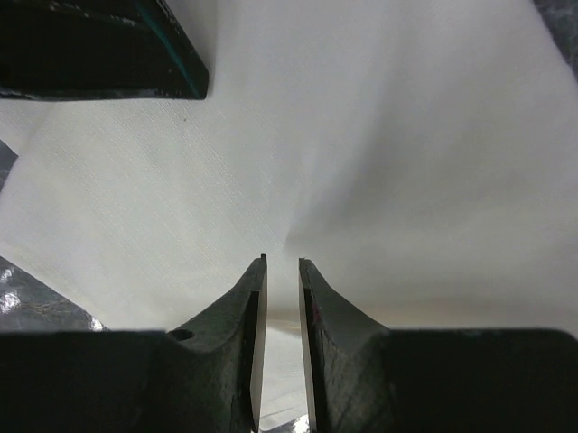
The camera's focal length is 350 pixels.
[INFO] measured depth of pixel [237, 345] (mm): 63
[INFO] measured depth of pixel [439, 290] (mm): 170
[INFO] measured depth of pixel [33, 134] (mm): 183
